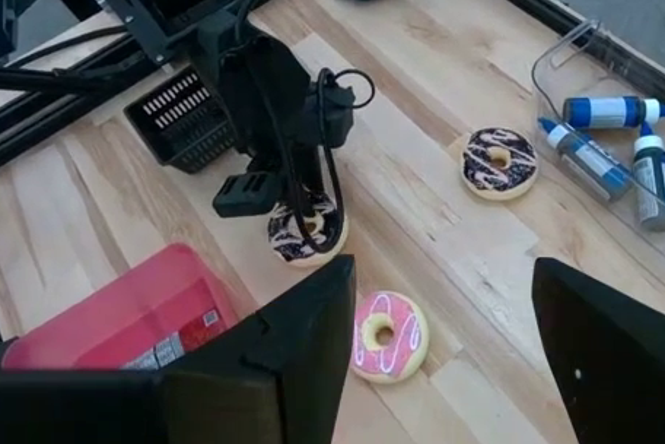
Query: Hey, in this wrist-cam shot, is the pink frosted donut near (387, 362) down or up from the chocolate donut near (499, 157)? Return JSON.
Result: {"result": "down"}
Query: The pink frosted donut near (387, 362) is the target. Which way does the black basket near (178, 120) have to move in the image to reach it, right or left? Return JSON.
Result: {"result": "right"}
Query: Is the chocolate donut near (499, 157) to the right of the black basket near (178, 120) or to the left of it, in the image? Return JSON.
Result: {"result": "right"}
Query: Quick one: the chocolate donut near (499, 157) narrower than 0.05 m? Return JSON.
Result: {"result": false}
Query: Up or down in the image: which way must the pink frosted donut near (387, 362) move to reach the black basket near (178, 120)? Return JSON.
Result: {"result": "up"}
